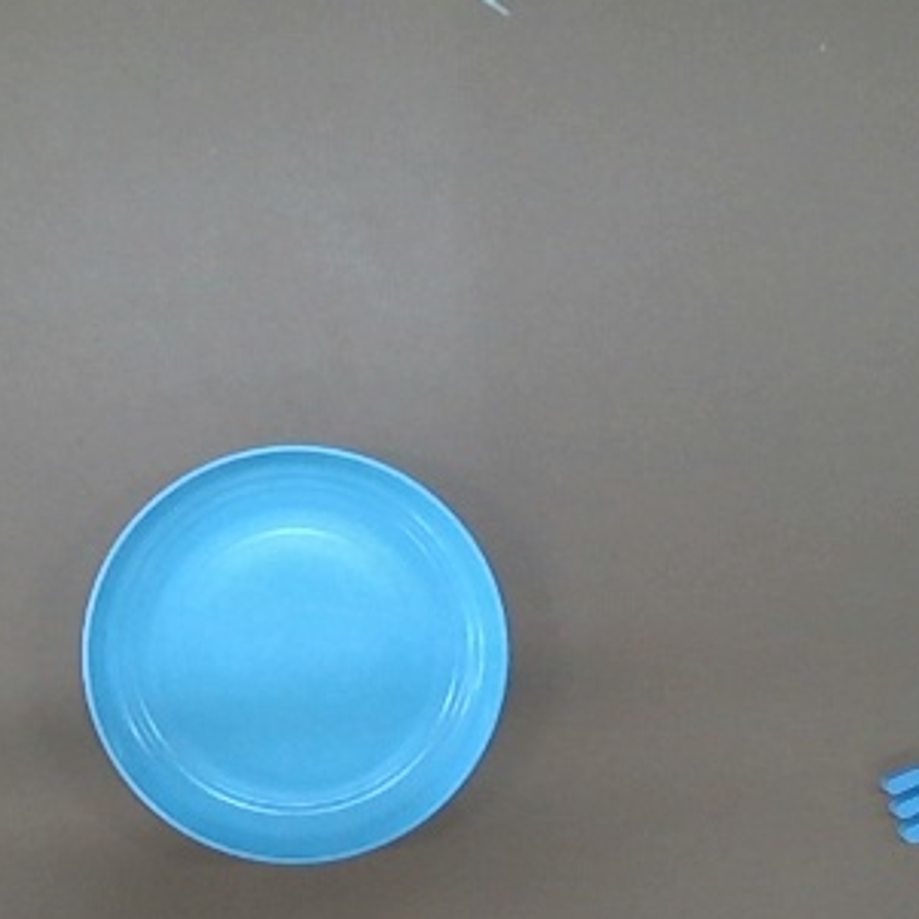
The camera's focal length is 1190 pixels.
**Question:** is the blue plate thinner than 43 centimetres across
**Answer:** yes

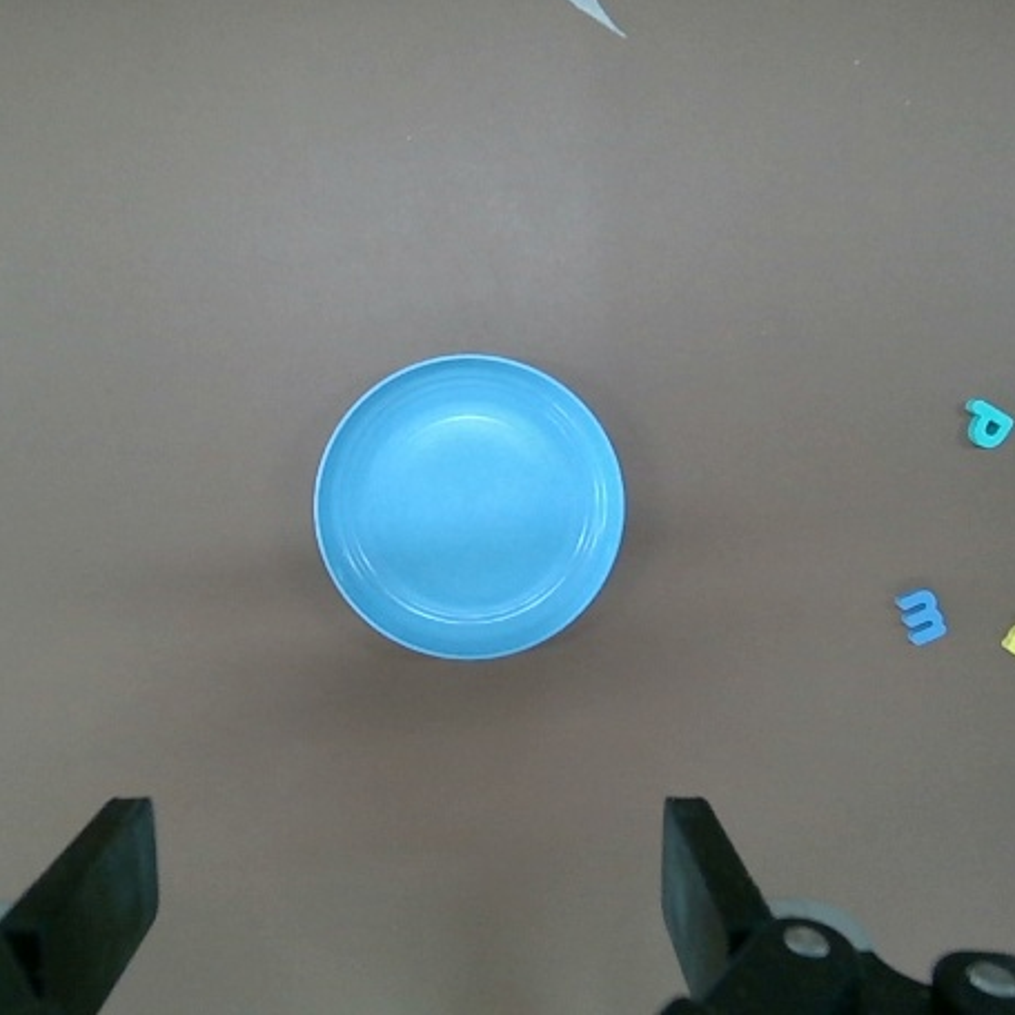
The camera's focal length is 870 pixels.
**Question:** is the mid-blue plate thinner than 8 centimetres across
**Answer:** no

